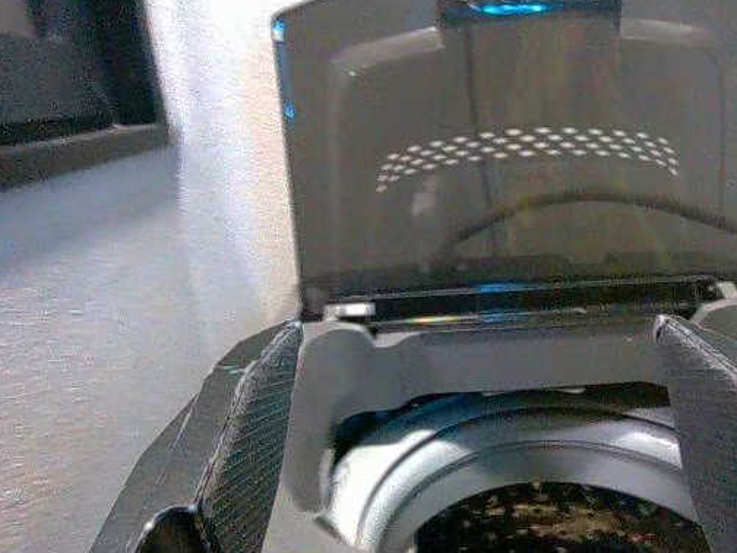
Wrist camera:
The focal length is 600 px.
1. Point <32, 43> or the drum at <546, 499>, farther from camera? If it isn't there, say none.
The drum at <546, 499>.
